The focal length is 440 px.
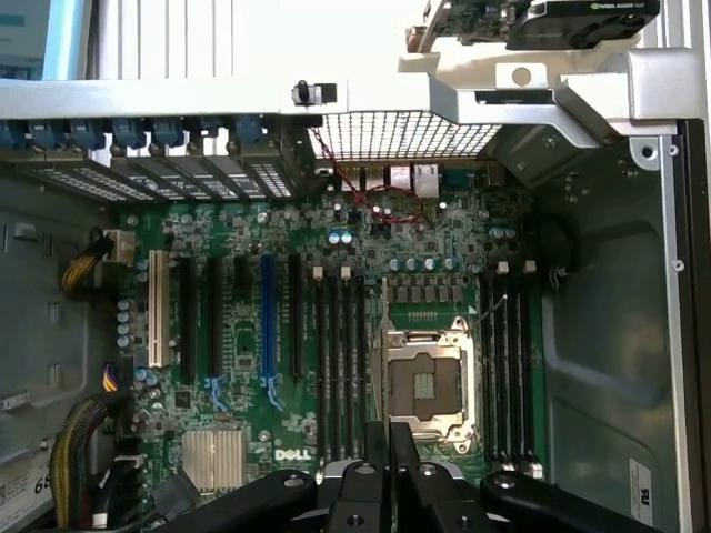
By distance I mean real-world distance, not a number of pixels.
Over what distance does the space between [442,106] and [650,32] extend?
0.297 metres

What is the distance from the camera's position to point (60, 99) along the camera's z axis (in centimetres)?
18.7

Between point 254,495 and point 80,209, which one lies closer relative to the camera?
point 254,495

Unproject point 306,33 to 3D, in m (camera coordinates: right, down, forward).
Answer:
(-0.041, -0.200, 0.365)

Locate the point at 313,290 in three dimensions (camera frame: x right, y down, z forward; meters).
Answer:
(-0.031, 0.014, 0.337)

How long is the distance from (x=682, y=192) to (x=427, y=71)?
0.709 ft

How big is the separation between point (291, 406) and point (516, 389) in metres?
0.171

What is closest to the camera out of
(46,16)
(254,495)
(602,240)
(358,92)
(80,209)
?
(254,495)

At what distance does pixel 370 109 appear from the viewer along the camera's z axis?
0.621 feet

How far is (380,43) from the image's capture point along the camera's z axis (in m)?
0.363

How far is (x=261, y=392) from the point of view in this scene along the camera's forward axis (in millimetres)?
332

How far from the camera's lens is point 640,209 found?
0.684 ft

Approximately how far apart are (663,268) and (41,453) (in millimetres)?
353

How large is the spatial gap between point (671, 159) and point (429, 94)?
0.110 m

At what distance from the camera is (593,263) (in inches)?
10.38

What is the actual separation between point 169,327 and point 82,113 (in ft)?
0.608

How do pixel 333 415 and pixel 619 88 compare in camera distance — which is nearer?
pixel 619 88

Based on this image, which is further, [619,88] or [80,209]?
[80,209]

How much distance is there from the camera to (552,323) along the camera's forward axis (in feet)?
1.079

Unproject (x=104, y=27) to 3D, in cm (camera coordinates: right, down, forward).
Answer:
(-20.9, -20.4, 36.1)

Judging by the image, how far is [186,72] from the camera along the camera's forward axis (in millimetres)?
360

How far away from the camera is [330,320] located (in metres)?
0.334

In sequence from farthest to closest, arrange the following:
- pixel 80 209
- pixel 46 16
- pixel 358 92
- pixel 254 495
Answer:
pixel 46 16, pixel 80 209, pixel 358 92, pixel 254 495
